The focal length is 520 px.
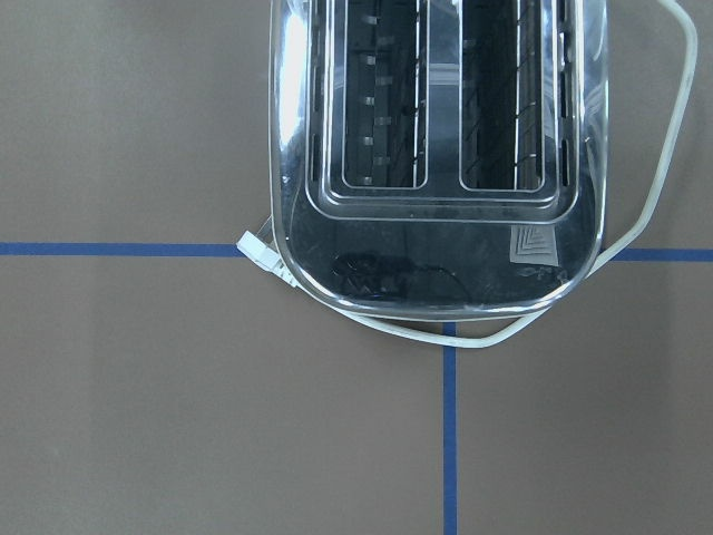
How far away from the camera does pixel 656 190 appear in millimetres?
405

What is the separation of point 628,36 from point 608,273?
19.8 cm

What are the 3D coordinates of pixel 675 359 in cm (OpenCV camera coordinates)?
(25.3, 7.1, 40.9)

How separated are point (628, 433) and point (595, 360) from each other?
62mm

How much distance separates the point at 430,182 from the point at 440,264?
3.7 centimetres

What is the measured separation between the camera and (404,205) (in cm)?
23.1

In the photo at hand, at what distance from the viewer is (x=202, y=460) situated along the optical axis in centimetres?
40.1

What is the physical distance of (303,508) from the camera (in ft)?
1.308

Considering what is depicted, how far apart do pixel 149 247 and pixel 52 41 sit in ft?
0.625

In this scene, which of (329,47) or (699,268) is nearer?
(329,47)

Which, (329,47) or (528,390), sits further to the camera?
(528,390)

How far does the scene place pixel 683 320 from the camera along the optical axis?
41.1 cm

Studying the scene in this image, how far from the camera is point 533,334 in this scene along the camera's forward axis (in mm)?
409

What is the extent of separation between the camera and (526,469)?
1.320 feet

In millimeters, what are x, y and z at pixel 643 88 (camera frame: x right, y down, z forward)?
(236, -149, 423)

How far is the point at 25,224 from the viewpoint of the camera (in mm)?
412

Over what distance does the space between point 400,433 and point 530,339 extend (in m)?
0.126

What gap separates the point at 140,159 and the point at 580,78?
32.9 cm

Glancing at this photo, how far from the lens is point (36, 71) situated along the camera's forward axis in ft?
1.380

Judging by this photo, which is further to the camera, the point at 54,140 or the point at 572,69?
the point at 54,140

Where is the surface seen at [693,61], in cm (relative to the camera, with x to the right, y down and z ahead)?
(27.4, -16.9, 41.7)
